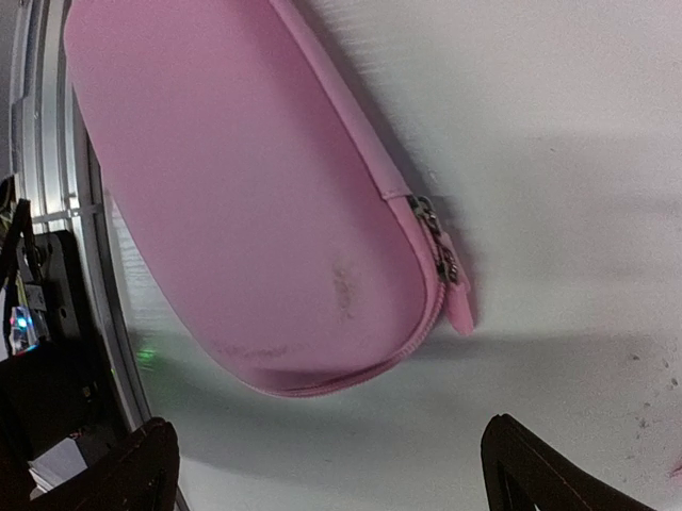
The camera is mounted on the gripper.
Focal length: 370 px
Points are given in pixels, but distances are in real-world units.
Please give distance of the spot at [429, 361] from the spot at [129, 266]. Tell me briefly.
Best guess: 171 millimeters.

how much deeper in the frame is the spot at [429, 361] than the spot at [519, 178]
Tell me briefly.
My estimate is 24 millimeters.

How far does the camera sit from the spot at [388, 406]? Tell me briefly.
It's 162 millimeters away.

